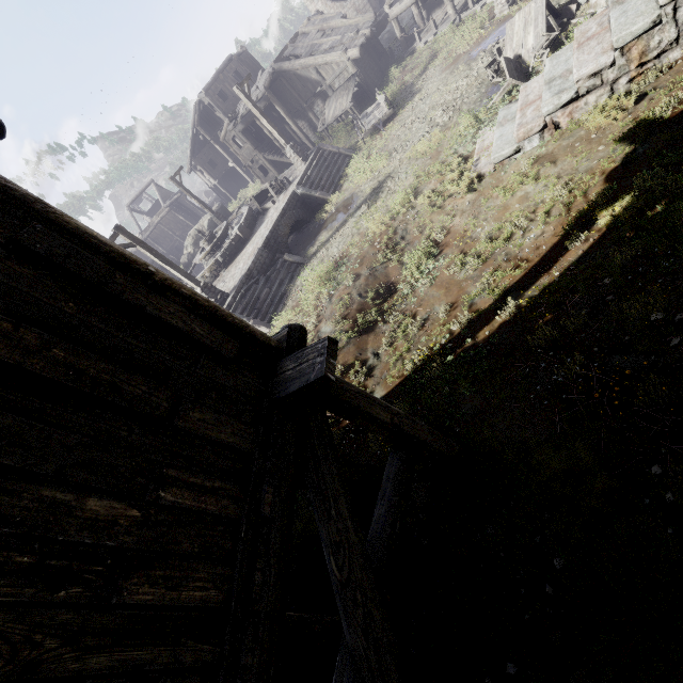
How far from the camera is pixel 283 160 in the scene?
27844 mm

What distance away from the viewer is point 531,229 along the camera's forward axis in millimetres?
7672

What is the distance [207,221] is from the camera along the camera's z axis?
35219 millimetres

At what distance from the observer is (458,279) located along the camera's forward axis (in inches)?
346

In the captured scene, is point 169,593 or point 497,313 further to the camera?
point 497,313

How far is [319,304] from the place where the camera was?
1229 centimetres

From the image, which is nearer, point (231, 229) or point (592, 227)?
point (592, 227)

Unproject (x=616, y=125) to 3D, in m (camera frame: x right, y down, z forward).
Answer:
(5.78, -4.54, 7.18)

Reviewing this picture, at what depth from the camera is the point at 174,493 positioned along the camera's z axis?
2.10 m

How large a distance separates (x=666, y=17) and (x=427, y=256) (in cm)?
639

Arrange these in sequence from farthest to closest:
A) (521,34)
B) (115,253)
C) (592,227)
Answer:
(521,34)
(592,227)
(115,253)

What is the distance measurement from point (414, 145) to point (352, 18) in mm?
17702

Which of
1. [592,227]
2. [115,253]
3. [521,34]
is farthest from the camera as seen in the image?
[521,34]

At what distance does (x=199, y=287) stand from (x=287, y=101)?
774 inches

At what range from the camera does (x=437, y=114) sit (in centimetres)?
1426

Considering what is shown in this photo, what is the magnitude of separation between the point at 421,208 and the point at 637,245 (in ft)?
22.7

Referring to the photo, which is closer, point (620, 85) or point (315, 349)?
point (315, 349)

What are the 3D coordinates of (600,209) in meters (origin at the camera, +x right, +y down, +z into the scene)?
(4.77, -2.43, 6.30)

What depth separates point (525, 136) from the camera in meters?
8.88

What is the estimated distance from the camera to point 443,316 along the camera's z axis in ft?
27.3

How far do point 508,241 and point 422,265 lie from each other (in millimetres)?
2910

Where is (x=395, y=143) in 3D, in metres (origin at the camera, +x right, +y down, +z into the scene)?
(2.51, -9.22, 15.91)

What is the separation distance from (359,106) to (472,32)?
894 centimetres
